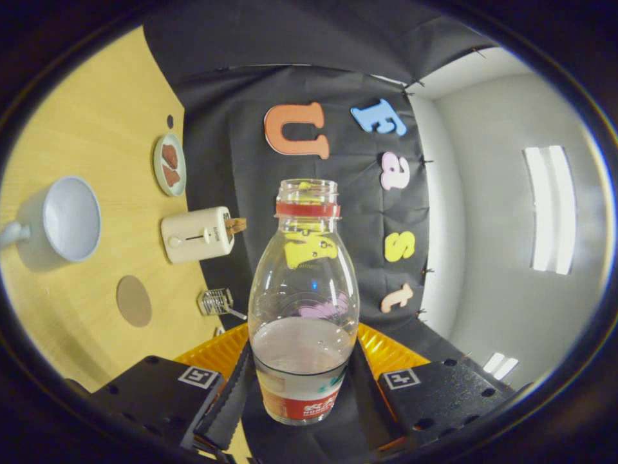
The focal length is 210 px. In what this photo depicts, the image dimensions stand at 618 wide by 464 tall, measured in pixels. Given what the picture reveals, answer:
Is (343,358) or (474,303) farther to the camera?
(474,303)

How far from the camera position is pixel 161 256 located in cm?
38.7

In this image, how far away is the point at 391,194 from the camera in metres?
1.101

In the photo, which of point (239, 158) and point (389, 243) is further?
point (389, 243)

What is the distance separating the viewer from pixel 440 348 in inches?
38.57

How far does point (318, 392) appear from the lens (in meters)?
0.088

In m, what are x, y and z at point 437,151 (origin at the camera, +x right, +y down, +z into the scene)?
(1.030, -0.744, 1.348)

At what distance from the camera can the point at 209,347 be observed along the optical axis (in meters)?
0.091

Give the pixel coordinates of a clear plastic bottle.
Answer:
[303,303]

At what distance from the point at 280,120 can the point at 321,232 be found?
2.989ft

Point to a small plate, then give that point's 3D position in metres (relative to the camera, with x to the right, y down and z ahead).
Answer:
[168,165], at (-0.386, -0.217, 0.463)

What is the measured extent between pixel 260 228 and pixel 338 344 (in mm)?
779

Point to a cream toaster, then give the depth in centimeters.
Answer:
(199,233), 41.2 centimeters

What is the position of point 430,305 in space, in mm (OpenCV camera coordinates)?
(1082, 727, 1542)

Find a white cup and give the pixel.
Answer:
(69, 218)

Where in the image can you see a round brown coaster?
(134, 300)

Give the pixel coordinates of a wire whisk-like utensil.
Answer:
(217, 301)

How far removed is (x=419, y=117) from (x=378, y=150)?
2.510 feet

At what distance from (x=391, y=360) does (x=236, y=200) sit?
31.60 inches

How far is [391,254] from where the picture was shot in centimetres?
116.6

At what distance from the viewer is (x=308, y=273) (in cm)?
9.0

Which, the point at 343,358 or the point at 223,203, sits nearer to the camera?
the point at 343,358

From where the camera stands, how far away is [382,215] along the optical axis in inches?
43.00
